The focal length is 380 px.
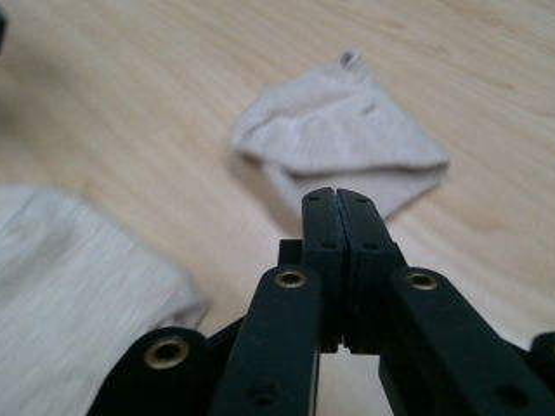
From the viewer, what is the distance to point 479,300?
15.0 cm

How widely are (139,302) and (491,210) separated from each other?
6.39 inches

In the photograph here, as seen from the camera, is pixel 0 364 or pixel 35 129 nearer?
pixel 0 364

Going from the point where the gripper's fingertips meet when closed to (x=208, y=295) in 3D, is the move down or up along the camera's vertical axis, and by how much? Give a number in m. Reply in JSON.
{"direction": "down", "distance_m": 0.027}

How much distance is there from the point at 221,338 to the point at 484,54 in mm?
261

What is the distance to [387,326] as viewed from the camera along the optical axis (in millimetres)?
75

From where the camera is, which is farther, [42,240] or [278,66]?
[278,66]

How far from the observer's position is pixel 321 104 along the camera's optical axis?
0.185 metres

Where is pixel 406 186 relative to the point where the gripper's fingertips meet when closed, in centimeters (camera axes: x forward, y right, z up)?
(5.9, 4.3, 1.9)

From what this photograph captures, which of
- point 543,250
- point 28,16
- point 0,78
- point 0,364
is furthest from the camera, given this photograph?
point 28,16

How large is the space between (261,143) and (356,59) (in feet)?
0.254

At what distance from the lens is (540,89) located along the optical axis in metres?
0.224

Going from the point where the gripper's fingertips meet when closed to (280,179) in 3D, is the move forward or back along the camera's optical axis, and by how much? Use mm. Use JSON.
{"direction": "forward", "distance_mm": 55}

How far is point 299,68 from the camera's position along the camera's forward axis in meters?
0.230

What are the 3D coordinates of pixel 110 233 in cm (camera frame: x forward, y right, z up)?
(16.8, -7.2, -1.1)

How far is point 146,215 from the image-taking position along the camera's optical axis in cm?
17.3

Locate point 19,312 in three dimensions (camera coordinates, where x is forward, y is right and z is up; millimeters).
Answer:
(145, -95, -39)

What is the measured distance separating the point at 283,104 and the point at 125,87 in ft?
0.319

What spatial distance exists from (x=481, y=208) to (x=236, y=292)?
0.121m

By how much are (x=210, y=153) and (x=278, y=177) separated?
0.045m

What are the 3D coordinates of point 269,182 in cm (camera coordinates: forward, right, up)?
(18.3, -0.3, 1.2)

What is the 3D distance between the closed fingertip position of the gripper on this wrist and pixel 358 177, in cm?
6.3

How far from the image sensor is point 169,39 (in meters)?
0.245

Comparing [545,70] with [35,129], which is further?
[545,70]

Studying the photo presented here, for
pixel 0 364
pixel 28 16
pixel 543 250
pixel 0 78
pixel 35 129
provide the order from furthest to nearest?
pixel 28 16, pixel 0 78, pixel 35 129, pixel 543 250, pixel 0 364

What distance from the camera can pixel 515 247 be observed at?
0.163m

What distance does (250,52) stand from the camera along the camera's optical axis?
0.779 ft
